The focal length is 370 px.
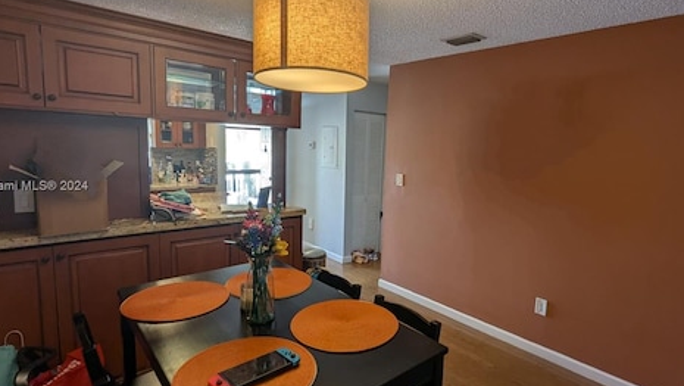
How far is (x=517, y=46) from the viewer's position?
8.38 ft

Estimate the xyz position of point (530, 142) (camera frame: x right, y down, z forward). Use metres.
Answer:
(1.35, -0.36, 2.52)

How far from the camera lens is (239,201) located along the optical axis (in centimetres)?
310

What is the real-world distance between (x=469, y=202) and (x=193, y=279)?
2.10 metres

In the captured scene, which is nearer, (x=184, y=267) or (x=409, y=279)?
(x=184, y=267)

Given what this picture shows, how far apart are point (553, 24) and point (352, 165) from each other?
2675 millimetres

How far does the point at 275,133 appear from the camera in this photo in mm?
3040

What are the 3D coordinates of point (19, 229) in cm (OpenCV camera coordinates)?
(-175, 20, 218)

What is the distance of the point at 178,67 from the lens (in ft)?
8.10

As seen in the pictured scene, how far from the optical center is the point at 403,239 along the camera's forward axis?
139 inches

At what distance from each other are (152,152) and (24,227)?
787 millimetres

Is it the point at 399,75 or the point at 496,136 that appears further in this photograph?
the point at 399,75

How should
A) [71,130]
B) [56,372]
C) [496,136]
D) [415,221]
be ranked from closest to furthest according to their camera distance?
1. [56,372]
2. [71,130]
3. [496,136]
4. [415,221]

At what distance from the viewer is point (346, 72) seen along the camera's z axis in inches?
48.8

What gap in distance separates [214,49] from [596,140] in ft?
8.39

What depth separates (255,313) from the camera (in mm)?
1436

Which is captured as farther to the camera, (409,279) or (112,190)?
(409,279)

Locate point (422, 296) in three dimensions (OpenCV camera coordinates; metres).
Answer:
(0.77, 0.96, 3.39)

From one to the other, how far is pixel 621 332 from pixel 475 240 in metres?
1.10

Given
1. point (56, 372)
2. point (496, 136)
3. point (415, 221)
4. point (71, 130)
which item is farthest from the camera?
point (415, 221)

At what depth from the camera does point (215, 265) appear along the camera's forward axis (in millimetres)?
2550

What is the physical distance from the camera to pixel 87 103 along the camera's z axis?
2.13m

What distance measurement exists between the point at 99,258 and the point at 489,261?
2.60m
